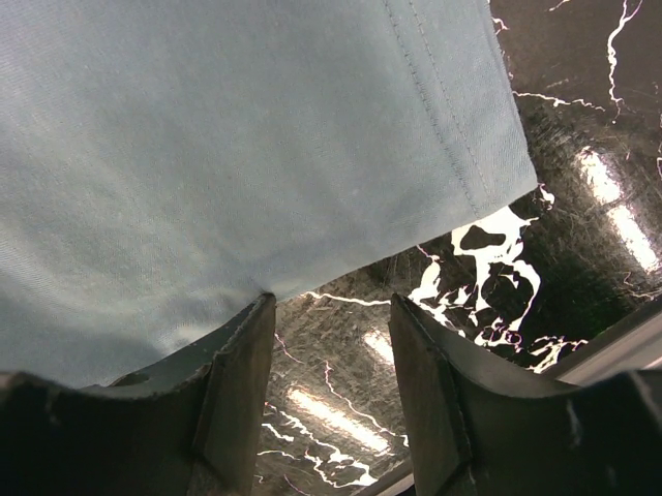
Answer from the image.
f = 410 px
Looking down the gripper's axis, the fingertips are behind the cloth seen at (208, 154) by 1.8 cm.
Horizontally, the cloth is offset from the gripper to the left.
